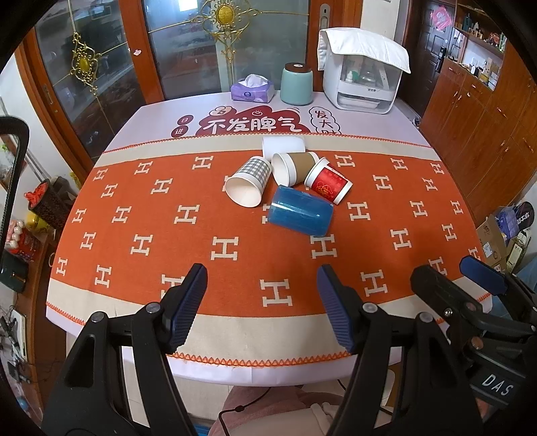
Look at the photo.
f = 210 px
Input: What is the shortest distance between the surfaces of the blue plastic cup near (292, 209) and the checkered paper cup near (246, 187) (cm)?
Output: about 3 centimeters
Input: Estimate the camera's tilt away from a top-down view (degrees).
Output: about 32 degrees
